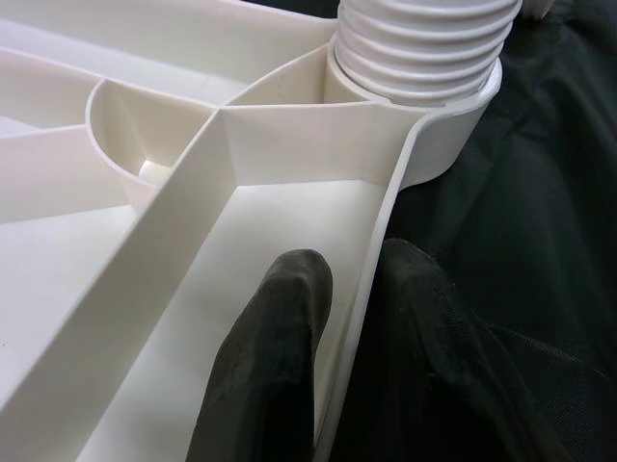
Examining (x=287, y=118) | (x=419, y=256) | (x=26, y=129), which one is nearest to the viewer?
(x=419, y=256)

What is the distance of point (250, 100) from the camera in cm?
14.7

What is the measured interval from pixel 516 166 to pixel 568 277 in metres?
0.052

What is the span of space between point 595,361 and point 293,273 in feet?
0.335

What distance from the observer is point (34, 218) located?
150mm

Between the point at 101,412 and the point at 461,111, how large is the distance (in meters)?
0.140

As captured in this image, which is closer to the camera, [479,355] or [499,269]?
[479,355]

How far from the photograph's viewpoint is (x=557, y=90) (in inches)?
7.32

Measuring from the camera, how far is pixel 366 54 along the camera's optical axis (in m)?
0.121

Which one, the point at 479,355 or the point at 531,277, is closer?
the point at 479,355

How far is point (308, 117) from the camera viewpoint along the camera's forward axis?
0.439 ft

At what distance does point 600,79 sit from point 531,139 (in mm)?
66

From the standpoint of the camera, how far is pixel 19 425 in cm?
8.3

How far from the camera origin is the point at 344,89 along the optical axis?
136 millimetres

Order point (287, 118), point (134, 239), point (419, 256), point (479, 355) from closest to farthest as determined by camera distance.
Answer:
1. point (479, 355)
2. point (419, 256)
3. point (134, 239)
4. point (287, 118)

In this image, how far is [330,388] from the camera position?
0.072 m

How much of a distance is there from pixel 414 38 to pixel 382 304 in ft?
0.245

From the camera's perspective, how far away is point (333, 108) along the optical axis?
129 millimetres

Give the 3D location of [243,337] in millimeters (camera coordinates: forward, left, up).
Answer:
(66, 11, -18)

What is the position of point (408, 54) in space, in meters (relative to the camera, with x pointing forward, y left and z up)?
(0.114, -0.028, 0.051)

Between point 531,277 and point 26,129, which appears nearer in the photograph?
point 531,277

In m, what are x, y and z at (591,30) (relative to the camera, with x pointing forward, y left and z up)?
(0.213, -0.151, 0.109)

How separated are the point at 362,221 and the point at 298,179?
0.032 m
